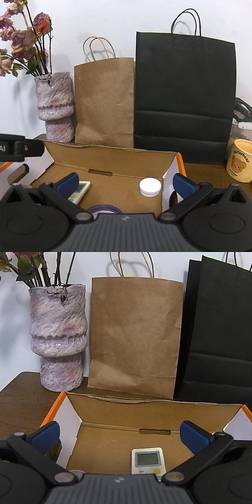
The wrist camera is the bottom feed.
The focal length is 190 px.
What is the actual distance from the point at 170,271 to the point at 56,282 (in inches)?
10.33

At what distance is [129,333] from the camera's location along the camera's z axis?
40.2cm

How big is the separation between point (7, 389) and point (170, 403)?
0.390 m

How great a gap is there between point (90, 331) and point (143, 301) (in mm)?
144

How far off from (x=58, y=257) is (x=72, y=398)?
252mm

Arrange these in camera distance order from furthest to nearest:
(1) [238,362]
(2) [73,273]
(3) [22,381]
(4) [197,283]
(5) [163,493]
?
1. (3) [22,381]
2. (2) [73,273]
3. (1) [238,362]
4. (4) [197,283]
5. (5) [163,493]

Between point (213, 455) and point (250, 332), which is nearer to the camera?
point (213, 455)

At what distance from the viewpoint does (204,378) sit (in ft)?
1.260

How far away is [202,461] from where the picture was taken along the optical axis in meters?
0.070

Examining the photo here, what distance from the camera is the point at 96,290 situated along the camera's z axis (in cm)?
39.0

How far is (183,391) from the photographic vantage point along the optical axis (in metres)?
0.400

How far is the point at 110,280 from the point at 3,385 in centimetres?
51.1

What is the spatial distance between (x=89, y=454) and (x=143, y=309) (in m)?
0.301

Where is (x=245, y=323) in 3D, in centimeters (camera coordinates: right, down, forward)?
(25.3, -11.5, 32.7)

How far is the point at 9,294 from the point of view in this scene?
0.428 meters

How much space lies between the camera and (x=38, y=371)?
1.742 feet

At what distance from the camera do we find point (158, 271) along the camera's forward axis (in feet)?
1.289

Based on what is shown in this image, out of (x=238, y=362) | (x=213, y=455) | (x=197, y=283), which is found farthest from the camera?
(x=238, y=362)

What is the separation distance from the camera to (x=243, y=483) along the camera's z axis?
0.159 feet

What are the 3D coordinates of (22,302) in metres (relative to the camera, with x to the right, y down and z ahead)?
(-0.291, -0.211, 0.440)

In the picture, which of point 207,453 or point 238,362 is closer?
point 207,453

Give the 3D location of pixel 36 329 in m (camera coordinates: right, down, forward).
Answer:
(-0.183, -0.100, 0.346)

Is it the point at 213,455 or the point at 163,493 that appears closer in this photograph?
the point at 163,493
